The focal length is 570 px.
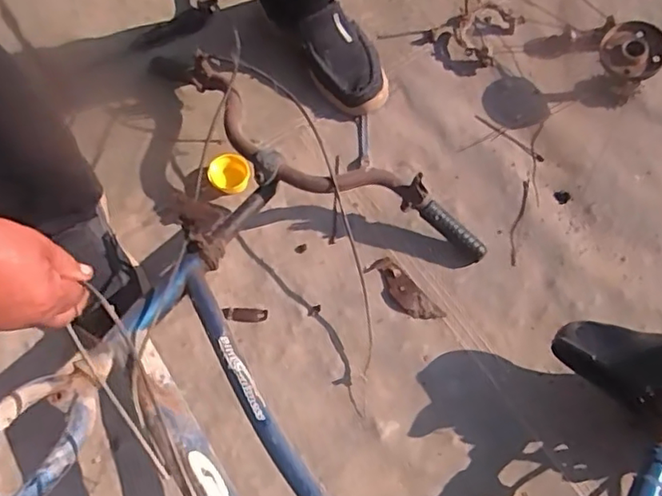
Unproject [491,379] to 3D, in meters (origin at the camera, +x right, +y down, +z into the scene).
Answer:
(0.204, 0.167, 0.694)

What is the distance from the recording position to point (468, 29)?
0.89 meters

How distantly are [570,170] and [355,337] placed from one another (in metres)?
0.39

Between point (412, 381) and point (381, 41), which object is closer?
point (412, 381)

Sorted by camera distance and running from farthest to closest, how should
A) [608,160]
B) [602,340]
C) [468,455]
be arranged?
[608,160], [468,455], [602,340]

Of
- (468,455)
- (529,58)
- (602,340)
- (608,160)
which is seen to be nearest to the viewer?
(602,340)

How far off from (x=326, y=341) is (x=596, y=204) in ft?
1.34

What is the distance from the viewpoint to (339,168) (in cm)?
83.5

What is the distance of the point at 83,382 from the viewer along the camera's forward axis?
25.03 inches

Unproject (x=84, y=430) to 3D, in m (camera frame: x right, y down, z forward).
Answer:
(-0.248, 0.190, 0.615)

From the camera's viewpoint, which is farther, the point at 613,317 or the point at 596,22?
the point at 596,22

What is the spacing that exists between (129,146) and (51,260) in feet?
1.41

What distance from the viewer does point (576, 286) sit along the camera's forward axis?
0.71 m

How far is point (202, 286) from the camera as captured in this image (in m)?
0.69

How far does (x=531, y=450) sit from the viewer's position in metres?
0.66

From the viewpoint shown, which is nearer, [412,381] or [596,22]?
[412,381]

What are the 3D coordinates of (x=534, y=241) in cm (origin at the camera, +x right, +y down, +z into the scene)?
(27.6, -0.8, 74.6)

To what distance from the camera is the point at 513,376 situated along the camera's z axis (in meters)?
0.69

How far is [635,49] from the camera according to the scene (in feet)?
2.51

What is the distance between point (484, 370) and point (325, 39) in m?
0.51

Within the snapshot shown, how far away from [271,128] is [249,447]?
447 millimetres

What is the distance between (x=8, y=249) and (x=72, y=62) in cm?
54.4

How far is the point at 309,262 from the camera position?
2.585ft
